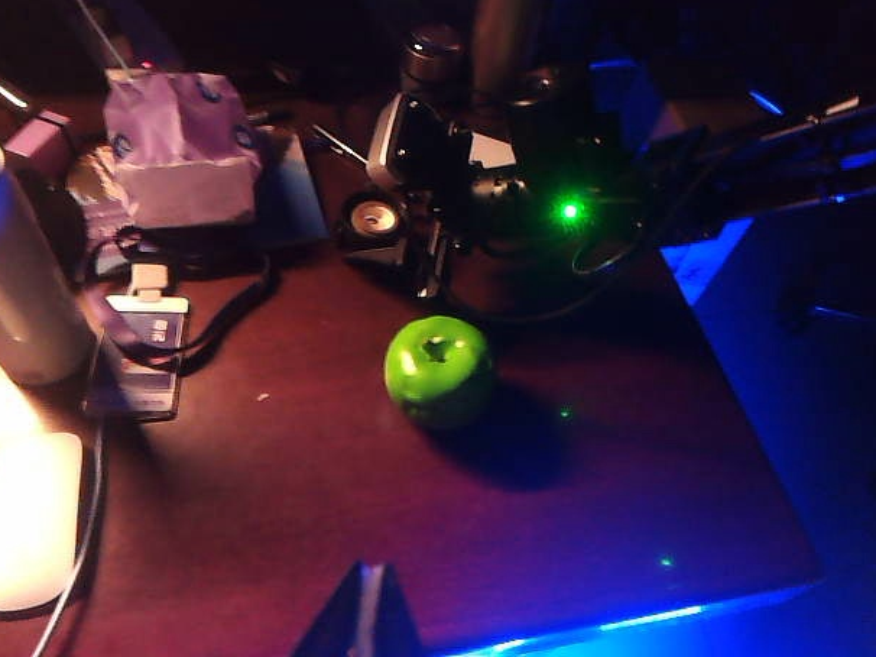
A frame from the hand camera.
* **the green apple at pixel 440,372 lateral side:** Right
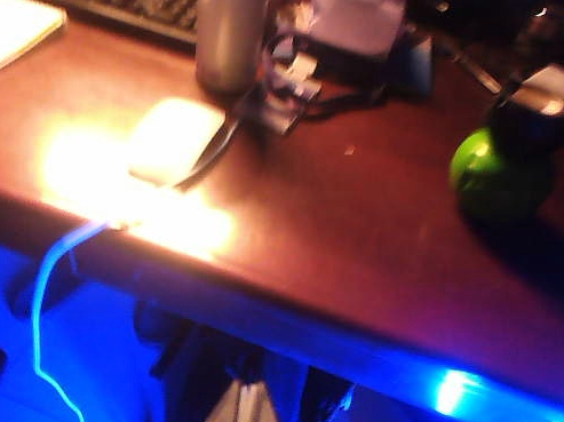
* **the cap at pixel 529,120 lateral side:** Right
